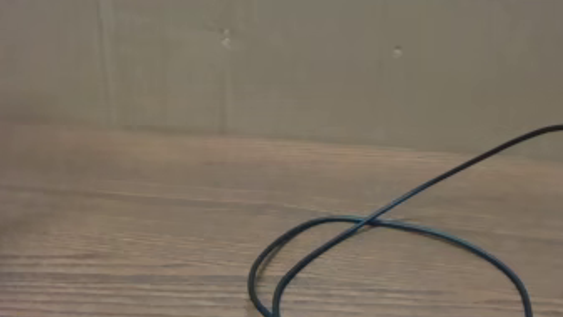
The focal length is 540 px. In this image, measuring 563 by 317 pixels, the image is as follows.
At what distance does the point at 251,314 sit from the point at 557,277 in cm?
23.6

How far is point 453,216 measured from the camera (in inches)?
19.35

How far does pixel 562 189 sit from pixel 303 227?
10.79 inches

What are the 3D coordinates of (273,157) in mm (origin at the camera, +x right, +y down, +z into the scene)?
(-8, -1, 603)

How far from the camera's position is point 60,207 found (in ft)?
1.657

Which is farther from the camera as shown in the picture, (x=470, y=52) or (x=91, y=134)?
(x=91, y=134)

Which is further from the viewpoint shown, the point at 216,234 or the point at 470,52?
the point at 470,52

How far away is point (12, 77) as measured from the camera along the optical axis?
2.246 feet

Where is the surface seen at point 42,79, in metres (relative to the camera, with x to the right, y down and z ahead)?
(-0.293, -0.098, 0.678)

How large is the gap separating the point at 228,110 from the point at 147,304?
1.025 feet

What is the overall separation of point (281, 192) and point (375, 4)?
22.5cm

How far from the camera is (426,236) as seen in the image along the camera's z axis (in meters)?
0.460

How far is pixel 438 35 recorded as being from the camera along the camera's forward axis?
0.572 m

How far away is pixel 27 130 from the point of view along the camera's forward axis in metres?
0.672

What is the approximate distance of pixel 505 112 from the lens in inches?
23.31

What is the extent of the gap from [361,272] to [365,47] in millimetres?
277

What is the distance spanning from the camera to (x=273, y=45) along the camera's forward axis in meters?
0.611

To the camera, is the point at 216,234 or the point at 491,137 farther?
the point at 491,137

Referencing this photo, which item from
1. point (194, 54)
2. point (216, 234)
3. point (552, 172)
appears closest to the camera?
point (216, 234)

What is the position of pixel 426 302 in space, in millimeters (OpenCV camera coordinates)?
(105, 104, 384)

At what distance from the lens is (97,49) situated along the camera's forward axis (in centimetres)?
64.9

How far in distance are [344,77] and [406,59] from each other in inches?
2.80

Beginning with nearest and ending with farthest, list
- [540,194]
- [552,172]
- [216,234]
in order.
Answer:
[216,234], [540,194], [552,172]
